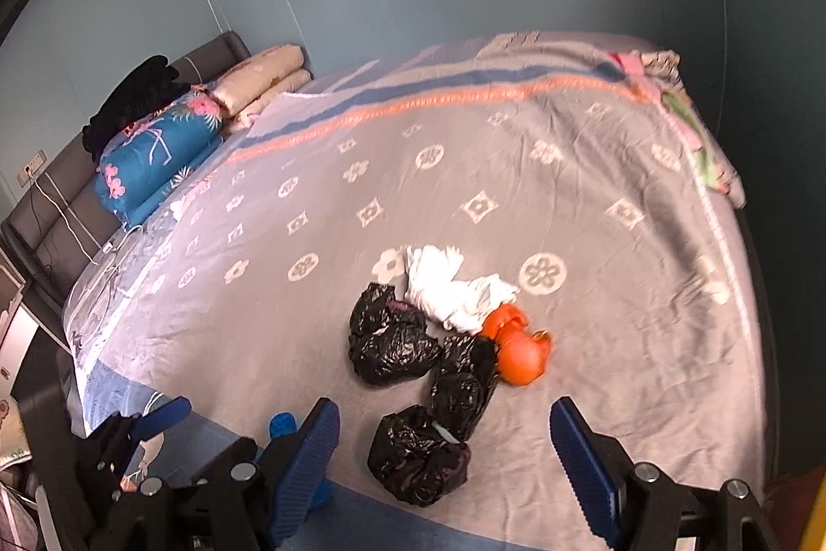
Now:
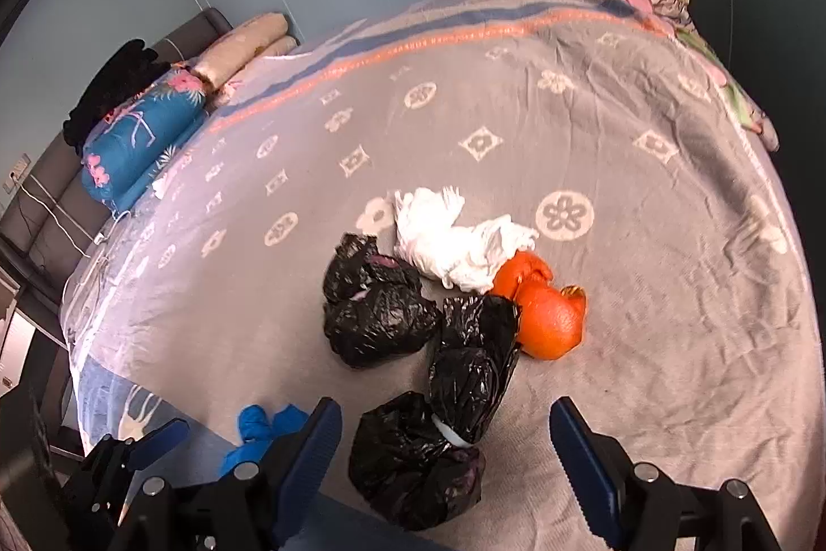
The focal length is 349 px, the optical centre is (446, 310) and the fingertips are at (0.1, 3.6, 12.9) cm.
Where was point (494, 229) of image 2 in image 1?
[485, 285]
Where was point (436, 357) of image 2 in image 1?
[436, 380]
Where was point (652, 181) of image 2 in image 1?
[617, 245]
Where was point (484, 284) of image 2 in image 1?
[475, 328]
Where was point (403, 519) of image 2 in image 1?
[409, 494]
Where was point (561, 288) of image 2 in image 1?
[534, 332]
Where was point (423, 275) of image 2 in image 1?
[428, 318]
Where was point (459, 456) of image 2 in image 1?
[452, 448]
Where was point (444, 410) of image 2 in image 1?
[442, 417]
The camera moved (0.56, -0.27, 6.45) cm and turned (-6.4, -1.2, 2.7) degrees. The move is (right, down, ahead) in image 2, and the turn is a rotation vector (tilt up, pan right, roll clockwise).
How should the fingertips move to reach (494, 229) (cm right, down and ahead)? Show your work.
Match in image 1: (485, 285)
Lens distortion: too large to triangulate
Depth by eye ≈ 20.8 cm
Right of the camera = (x - centre x) · depth / focal length = (494 - 446) · 20.8 / 349 = 2.9 cm
Down from the camera = (y - centre y) · depth / focal length = (229 - 310) · 20.8 / 349 = -4.8 cm
From the fingertips = (right, down, depth) - fingertips = (2.9, -4.8, 20.8) - (0.1, 3.6, 12.9) = (2.8, -8.4, 7.9) cm
Between the fingers? no
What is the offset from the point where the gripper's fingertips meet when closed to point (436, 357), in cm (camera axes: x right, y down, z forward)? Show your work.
Match in image 1: (436, 380)
Lens distortion: small
Corrected for the turn = (436, 380) rotated by (6.4, 1.2, -2.7) degrees = (446, 340)
Disparity in y = 340 - 357 = -17 px
Pixels from centre = 340 - 310 = 30 px
Depth = (focal length · move down - pixels from centre · move ahead) / disparity = (349 · (-0.27) - 30 · 6.45) / (-17) = (-94.23 - 193.5) / (-17) = -287.73 / (-17) = 16.9 cm
Right of the camera = (x - centre x) · depth / focal length = (436 - 446) · 16.9 / 349 = -0.5 cm
Down from the camera = (y - centre y) · depth / focal length = (357 - 310) · 16.9 / 349 = 2.3 cm
From the fingertips = (right, down, depth) - fingertips = (-0.5, 2.3, 16.9) - (0.1, 3.6, 12.9) = (-0.6, -1.3, 4.0) cm
Between the fingers? no
